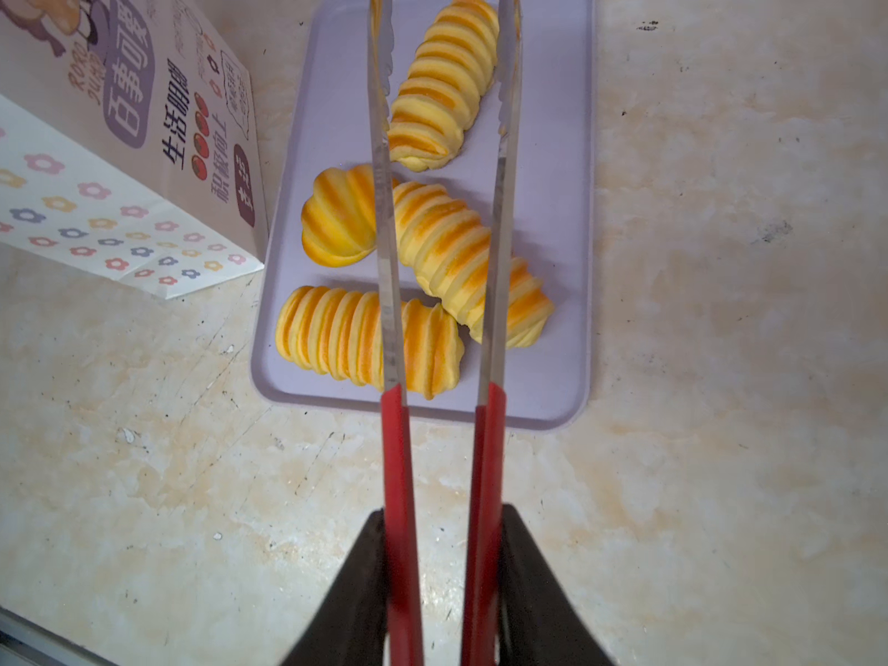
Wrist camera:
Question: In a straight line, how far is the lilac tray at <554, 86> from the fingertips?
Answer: About 33.8 cm.

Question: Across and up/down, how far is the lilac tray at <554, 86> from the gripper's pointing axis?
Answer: Right: 9.9 cm, then up: 11.4 cm.

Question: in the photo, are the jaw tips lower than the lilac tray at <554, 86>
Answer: Yes.

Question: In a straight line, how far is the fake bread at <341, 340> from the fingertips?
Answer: About 18.9 cm.

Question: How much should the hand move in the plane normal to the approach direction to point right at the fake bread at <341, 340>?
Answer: Left: 6.8 cm, then down: 4.1 cm.

